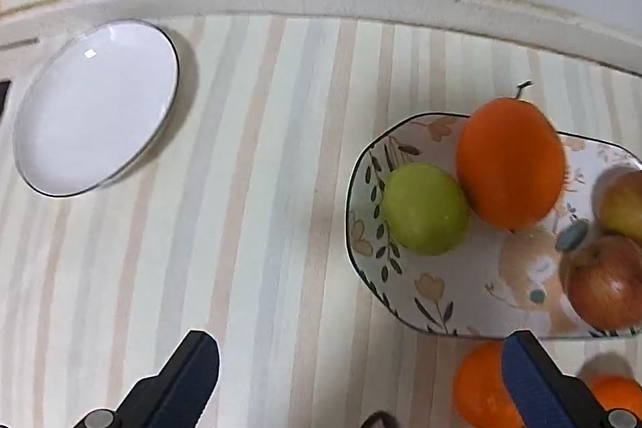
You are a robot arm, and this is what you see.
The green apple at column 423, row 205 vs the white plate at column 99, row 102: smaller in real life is the green apple.
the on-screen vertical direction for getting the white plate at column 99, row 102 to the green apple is down
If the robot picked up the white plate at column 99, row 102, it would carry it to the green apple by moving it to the right in the frame.
